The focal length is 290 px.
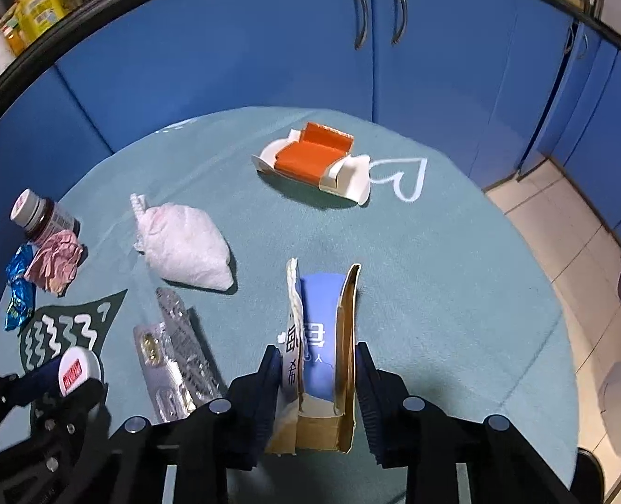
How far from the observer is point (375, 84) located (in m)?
0.384

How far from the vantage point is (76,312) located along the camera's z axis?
16.2 cm

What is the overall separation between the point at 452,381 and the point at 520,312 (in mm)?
58

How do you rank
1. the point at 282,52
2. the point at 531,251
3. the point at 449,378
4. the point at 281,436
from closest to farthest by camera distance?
the point at 281,436, the point at 449,378, the point at 531,251, the point at 282,52

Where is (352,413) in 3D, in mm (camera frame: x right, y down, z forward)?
(16, 63, 99)

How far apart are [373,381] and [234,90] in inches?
13.50

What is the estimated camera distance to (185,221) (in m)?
0.153

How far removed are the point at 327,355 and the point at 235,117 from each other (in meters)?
0.232

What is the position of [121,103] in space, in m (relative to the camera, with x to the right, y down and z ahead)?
(-0.210, -0.172, 0.237)

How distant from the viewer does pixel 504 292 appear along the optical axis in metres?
0.134

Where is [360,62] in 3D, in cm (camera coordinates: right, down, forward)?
(6.9, -27.2, 33.8)

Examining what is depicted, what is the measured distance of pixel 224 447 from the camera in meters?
0.060

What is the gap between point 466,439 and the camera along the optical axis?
2.29 inches

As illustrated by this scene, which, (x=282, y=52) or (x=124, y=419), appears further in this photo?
(x=282, y=52)

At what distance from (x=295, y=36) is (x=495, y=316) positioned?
350 millimetres

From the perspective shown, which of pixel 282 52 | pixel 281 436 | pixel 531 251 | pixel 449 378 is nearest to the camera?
pixel 281 436

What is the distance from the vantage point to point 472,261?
5.74 inches

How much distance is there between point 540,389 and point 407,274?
0.102m

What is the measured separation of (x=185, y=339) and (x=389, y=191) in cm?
14.6

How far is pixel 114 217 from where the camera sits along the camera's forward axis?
0.203 meters

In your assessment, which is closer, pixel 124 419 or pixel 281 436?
pixel 281 436

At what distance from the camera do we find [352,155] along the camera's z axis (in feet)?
0.652

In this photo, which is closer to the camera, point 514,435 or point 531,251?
point 514,435
